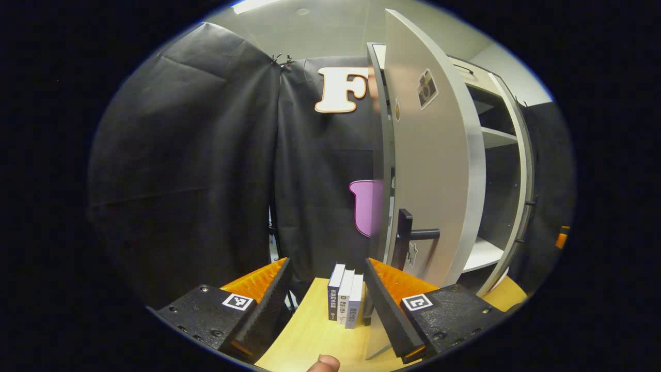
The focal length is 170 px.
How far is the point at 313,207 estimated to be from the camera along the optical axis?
731 millimetres

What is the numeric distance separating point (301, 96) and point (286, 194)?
0.525m

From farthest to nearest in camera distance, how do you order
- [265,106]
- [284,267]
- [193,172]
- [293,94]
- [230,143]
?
[293,94] > [265,106] > [230,143] > [193,172] > [284,267]

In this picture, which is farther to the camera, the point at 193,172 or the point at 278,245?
the point at 278,245

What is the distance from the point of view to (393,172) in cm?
31.8

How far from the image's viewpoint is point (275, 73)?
59.6 cm

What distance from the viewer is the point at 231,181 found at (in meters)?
0.433

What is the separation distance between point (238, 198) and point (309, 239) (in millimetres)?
423

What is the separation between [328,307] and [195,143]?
726mm

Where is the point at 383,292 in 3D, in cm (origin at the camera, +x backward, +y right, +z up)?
(-8.3, 3.5, -7.7)

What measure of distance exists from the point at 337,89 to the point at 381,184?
0.574 meters

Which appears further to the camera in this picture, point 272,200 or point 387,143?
point 272,200

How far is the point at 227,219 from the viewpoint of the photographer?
415mm

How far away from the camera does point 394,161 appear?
31.2 centimetres

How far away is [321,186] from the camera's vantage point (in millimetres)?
718

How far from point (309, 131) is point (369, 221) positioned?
1.711 feet

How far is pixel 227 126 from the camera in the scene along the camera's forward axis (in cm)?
39.6

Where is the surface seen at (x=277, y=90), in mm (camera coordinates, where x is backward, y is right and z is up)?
(-626, -247, 532)

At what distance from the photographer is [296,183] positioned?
70.9cm

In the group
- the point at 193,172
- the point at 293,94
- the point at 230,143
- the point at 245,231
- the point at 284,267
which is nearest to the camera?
the point at 284,267

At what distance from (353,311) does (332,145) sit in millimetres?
721

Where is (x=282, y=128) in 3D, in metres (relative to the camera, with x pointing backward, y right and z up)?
(-0.658, -0.205, 0.297)
